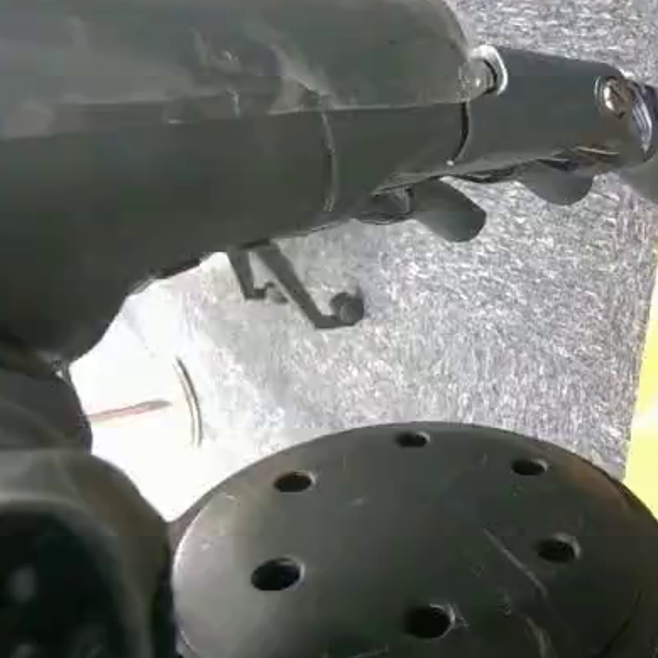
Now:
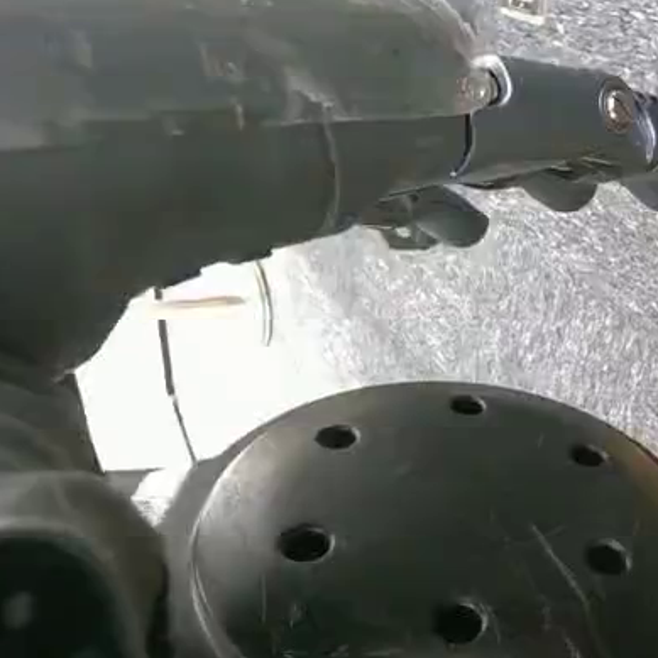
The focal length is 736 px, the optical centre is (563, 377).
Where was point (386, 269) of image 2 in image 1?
[315, 351]
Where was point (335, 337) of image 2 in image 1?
[270, 427]
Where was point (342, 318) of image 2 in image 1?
[275, 407]
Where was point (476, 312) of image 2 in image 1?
[410, 380]
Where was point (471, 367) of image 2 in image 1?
hidden
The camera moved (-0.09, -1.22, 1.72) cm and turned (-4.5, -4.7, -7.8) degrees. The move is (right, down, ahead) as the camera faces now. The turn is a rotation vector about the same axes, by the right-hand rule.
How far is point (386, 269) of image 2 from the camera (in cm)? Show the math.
In image 1: (315, 351)
Lens distortion: small
Without the rotation = (315, 351) rotated by (4.5, 4.7, 7.8) degrees = (388, 265)
Disparity in y = 265 − 269 = -4 px, too small to triangulate
Depth by eye ≈ 168.5 cm
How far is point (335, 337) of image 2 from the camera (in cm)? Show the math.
In image 1: (270, 427)
Lens distortion: small
Without the rotation = (270, 427) rotated by (4.5, 4.7, 7.8) degrees = (338, 334)
Disparity in x = 338 − 335 = 3 px, too small to triangulate
Depth by eye ≈ 209.4 cm
